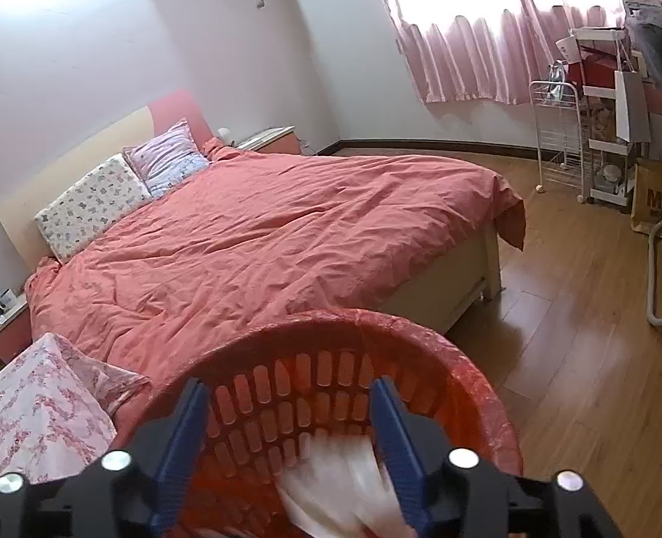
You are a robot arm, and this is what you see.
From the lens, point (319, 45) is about 106 in away.
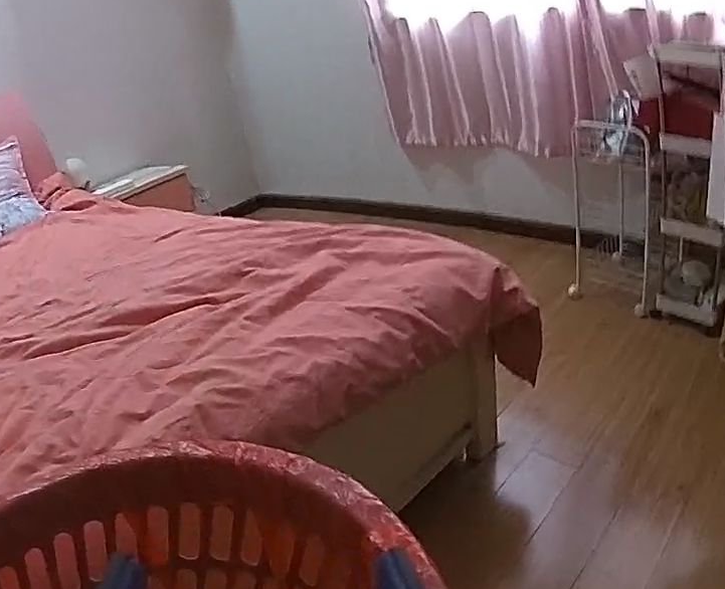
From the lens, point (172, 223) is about 65 in away.
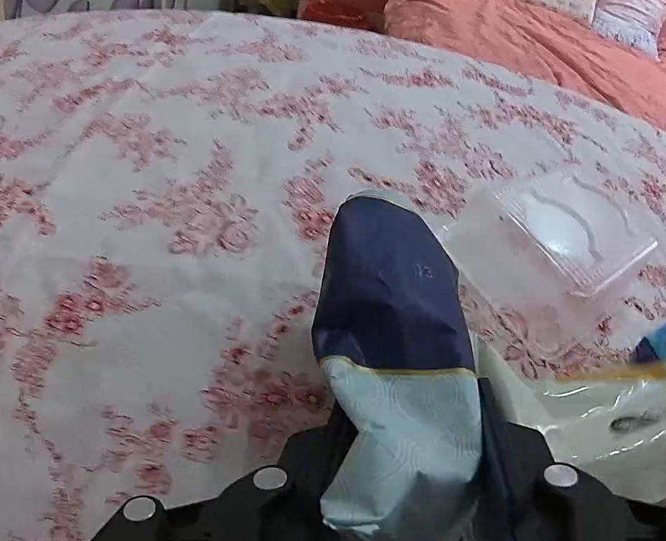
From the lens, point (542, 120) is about 11 in away.
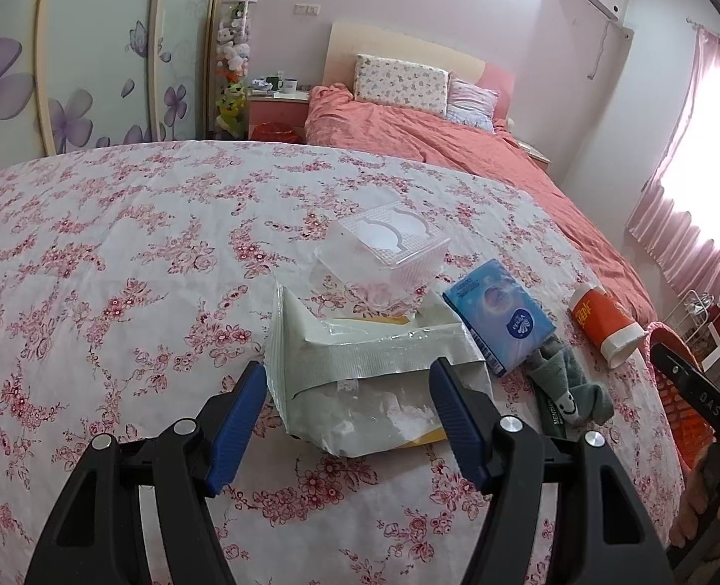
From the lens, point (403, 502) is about 5 in away.
